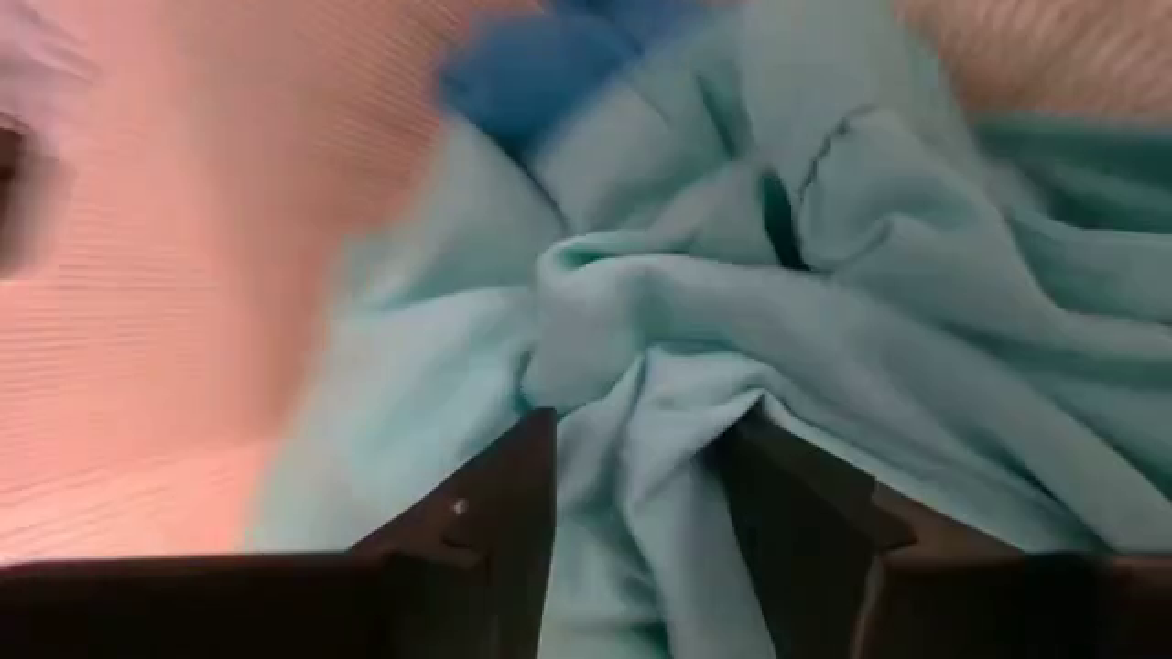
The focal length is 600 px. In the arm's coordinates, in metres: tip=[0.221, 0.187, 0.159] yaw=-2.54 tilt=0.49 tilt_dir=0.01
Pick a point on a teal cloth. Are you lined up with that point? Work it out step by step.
Teal cloth: pixel (632, 367)
Where the gripper would land: (650, 432)
Offset right in the picture ≈ -0.004 m
Offset up in the picture ≈ 0.011 m
Picture right, in the arm's axes = (cos(yaw), sin(yaw)) = (cos(-2.54), sin(-2.54)) = (-0.824, -0.566)
Picture up, in the arm's axes = (-sin(yaw), cos(yaw)) = (0.566, -0.824)
Move = offset right × picture right + offset up × picture up = -0.004 × (-0.824, -0.566) + 0.011 × (0.566, -0.824) = (0.010, -0.007) m
Target = tip + move = (0.221, 0.187) + (0.010, -0.007) = (0.231, 0.180) m
Distance to move = √(0.010² + (-0.007)²) = 0.012 m
Lined up (within 0.02 m)? 0.012 < 0.02, so yes
